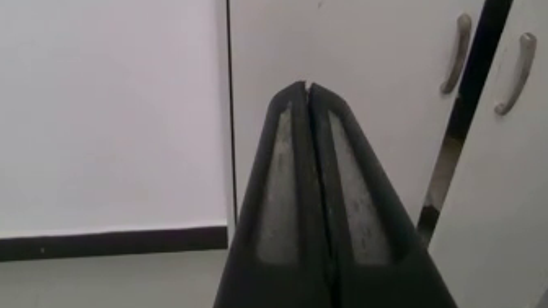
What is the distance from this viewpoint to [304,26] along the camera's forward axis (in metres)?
0.506

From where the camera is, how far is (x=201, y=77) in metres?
0.890

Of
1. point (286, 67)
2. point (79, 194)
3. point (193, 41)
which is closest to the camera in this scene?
point (286, 67)

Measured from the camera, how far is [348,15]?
0.505m

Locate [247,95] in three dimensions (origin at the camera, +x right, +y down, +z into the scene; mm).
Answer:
(-28, -61, 551)

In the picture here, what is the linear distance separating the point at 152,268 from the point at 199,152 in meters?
0.315

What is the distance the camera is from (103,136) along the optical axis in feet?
3.136

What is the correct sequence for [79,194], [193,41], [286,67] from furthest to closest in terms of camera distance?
1. [79,194]
2. [193,41]
3. [286,67]

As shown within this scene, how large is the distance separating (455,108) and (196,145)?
512mm

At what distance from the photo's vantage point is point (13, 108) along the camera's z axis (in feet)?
2.935

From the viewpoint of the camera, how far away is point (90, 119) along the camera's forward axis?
0.929m

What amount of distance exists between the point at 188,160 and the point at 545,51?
0.651 metres

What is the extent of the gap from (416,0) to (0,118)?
0.729 meters

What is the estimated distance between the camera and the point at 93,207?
1084mm

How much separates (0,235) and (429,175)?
88.5 cm

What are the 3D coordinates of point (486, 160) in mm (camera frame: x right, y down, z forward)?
(268, 7, 684)

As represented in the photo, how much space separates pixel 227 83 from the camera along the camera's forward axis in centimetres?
53.3

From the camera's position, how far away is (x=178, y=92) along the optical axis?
2.976ft

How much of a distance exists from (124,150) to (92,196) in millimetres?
144

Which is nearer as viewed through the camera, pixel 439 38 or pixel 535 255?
pixel 439 38

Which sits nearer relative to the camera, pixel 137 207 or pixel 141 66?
pixel 141 66

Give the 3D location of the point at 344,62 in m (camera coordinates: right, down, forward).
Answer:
(0.072, -0.093, 0.544)

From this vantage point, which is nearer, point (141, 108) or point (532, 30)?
point (532, 30)
